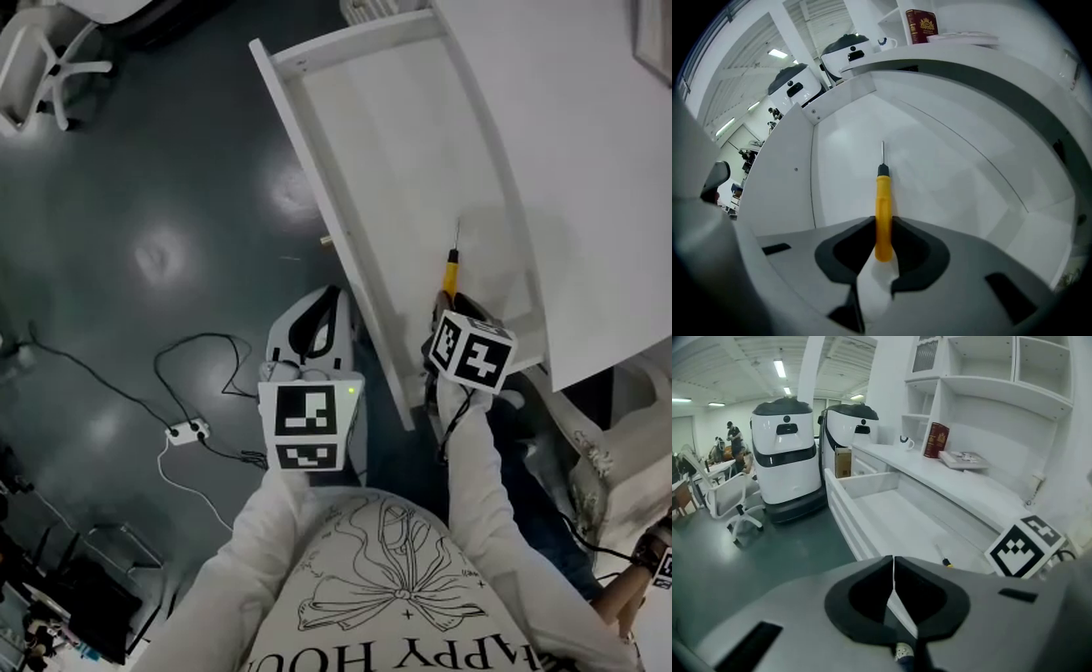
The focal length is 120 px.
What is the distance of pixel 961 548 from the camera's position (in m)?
0.291

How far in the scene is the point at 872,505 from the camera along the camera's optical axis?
408 mm

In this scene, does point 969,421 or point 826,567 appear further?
point 826,567

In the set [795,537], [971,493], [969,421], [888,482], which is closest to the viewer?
[971,493]

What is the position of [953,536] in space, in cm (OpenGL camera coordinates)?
(22.4, -10.5, -33.0)

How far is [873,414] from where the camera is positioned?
3.384 feet

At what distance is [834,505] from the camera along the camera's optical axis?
32.4 centimetres

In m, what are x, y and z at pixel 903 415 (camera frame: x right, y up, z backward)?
(0.148, 0.648, -0.723)

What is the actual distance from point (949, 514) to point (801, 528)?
1.199 meters

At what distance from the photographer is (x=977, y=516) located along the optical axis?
0.228 metres

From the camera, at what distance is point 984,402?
428 mm

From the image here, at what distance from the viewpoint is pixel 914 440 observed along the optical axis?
36.02 inches

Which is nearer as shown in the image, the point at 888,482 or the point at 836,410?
the point at 888,482

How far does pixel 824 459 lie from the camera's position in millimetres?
1191

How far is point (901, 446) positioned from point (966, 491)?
531mm

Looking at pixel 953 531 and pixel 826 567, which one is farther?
pixel 826 567

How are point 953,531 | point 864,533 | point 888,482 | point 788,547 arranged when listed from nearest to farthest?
1. point 864,533
2. point 953,531
3. point 888,482
4. point 788,547

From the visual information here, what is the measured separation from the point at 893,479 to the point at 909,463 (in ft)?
0.323

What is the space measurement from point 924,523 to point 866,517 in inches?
7.31

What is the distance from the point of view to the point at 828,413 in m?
0.935

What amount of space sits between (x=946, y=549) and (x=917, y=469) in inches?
11.10

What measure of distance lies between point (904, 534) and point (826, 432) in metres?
1.247

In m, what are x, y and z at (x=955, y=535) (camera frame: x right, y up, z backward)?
(0.233, -0.104, -0.333)
